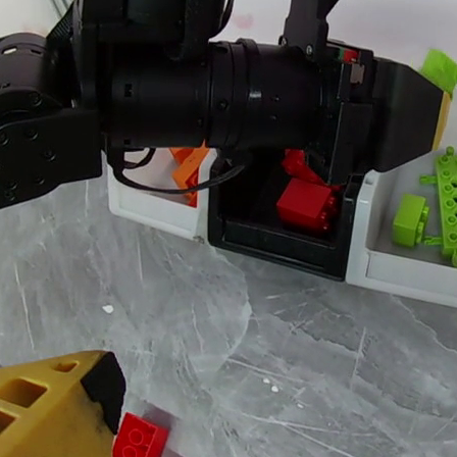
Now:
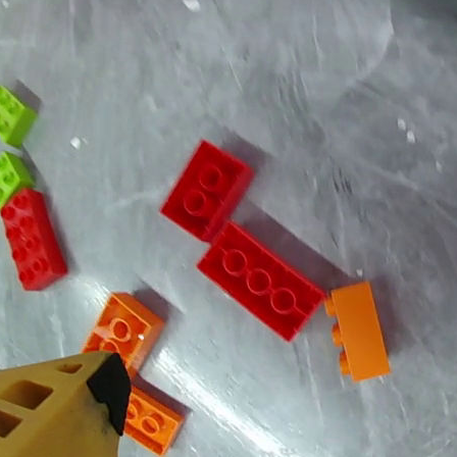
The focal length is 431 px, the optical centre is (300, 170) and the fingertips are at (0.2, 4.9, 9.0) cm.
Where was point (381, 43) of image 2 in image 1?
[243, 322]
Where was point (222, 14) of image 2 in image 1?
[130, 316]
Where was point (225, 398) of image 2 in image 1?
out of view
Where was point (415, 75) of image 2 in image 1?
[272, 342]
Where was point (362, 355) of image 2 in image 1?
out of view
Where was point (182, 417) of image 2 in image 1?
out of view
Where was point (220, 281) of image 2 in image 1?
out of view
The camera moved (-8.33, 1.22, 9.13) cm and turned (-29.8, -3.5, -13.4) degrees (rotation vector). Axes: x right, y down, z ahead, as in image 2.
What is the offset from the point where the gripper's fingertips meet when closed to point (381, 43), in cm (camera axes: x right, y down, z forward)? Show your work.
Same point in image 1: (243, 322)
Lens distortion: too large to triangulate
Depth ≈ 26.0 cm
Right of the camera ≈ 5.1 cm
Down from the camera ≈ -8.0 cm
From the fingertips = (right, down, depth) - fingertips = (5.1, -8.0, 26.0) - (0.2, 4.9, 9.0) = (4.9, -12.9, 17.0) cm
Is that point where the fingertips would close? no
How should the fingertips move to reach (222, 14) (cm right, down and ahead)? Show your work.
Same point in image 1: (130, 316)
Lens distortion: too large to triangulate
Depth ≈ 27.8 cm
Right of the camera ≈ -5.4 cm
Down from the camera ≈ -10.7 cm
From the fingertips = (right, down, depth) - fingertips = (-5.4, -10.7, 27.8) - (0.2, 4.9, 9.0) = (-5.6, -15.6, 18.8) cm
Is that point where the fingertips would close? no
